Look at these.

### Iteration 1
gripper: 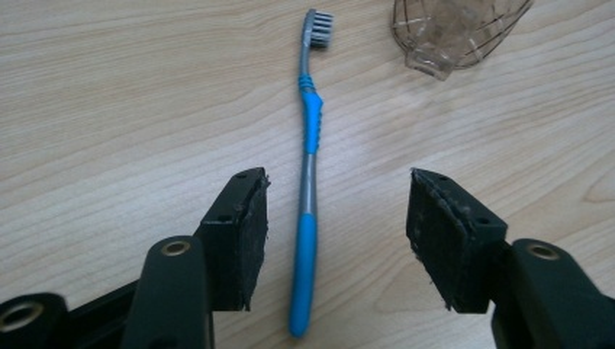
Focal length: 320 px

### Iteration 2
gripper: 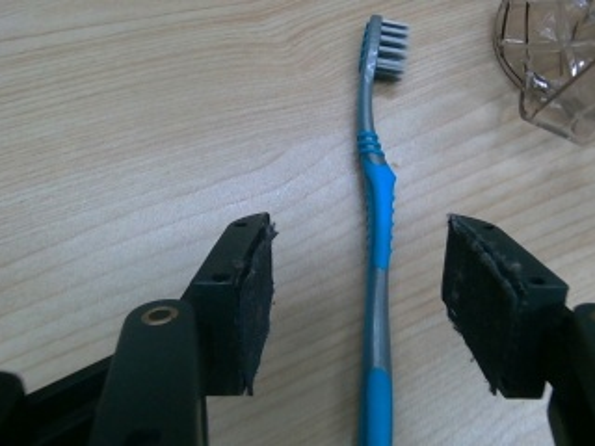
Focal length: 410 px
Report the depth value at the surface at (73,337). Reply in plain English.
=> Maybe 131mm.
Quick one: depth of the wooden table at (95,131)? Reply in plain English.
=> The camera is 154mm from the wooden table at (95,131).
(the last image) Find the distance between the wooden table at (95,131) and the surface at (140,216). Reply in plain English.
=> Approximately 39mm.
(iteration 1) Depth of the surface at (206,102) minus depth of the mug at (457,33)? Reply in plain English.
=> It's 26mm deeper.
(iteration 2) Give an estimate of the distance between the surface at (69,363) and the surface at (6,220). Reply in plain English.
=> Just about 55mm.
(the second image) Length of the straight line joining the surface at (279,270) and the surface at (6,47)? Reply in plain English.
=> Looks like 140mm.
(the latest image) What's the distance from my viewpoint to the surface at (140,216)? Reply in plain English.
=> Its depth is about 144mm.
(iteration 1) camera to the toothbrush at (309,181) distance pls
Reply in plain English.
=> 148mm, roughly.
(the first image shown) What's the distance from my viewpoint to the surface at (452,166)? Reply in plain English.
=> 168mm from the camera.
